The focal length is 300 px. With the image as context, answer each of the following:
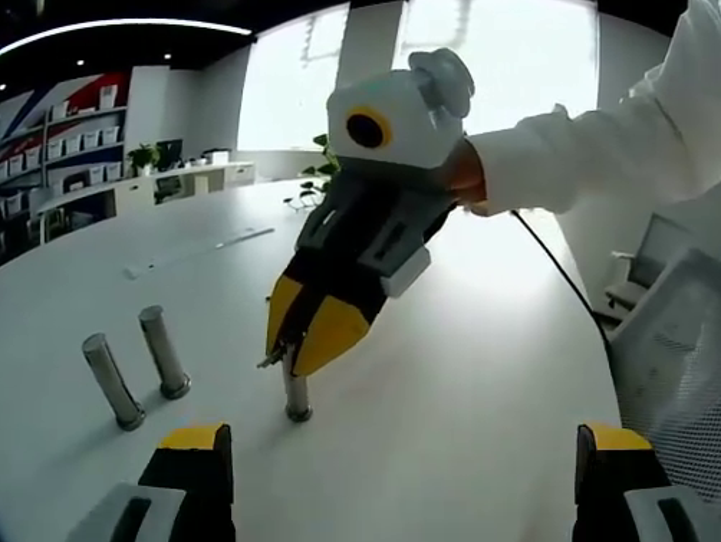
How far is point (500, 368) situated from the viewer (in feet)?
0.774

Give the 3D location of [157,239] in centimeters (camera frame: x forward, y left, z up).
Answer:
(51.0, 41.0, 7.2)

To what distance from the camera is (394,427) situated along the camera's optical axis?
178 mm

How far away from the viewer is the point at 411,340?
272 mm

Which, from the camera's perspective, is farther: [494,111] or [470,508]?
[494,111]

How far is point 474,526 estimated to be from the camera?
108 mm

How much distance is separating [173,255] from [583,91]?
2662mm

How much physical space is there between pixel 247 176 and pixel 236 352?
10.825 feet

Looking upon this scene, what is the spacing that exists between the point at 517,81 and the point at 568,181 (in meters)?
2.426

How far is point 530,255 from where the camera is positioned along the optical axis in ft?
1.920

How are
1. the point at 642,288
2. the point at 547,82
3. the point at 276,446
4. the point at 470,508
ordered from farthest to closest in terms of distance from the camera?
the point at 547,82 > the point at 642,288 > the point at 276,446 > the point at 470,508

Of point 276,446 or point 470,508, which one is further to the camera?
point 276,446

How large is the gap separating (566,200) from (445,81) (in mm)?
158

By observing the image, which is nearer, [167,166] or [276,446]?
[276,446]

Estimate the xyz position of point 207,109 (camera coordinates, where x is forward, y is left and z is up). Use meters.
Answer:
(4.098, 2.611, 2.695)

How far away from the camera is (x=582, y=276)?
1950mm

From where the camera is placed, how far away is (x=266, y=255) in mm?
453

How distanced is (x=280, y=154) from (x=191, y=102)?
2.835m

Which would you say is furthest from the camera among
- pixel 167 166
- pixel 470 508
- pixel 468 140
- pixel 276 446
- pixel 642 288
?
pixel 167 166

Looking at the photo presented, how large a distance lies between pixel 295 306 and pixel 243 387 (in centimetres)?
8.7

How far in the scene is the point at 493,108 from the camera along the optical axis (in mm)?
2026

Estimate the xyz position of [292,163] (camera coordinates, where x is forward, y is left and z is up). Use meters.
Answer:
(3.396, 0.827, 1.277)

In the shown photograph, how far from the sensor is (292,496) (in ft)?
0.415
